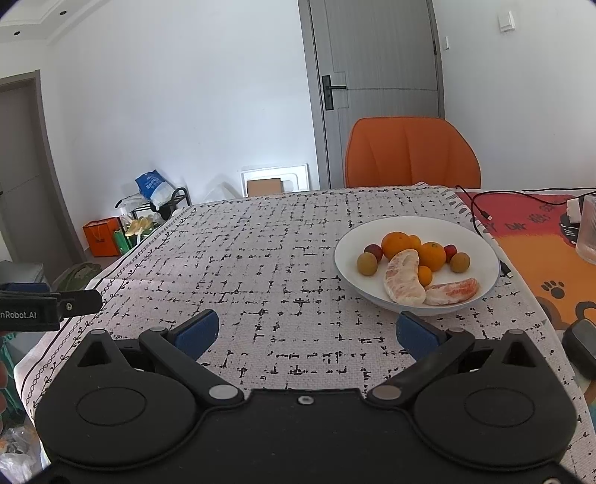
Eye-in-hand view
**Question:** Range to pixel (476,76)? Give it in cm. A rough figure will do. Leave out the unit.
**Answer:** 101

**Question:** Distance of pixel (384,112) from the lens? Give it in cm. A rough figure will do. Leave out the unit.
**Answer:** 159

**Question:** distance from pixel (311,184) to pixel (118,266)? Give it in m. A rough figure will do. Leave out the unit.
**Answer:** 1.55

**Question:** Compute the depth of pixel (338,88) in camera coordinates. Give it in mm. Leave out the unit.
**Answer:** 1545

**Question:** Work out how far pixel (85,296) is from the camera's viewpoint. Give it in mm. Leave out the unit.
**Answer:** 158

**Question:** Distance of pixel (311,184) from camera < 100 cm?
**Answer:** No

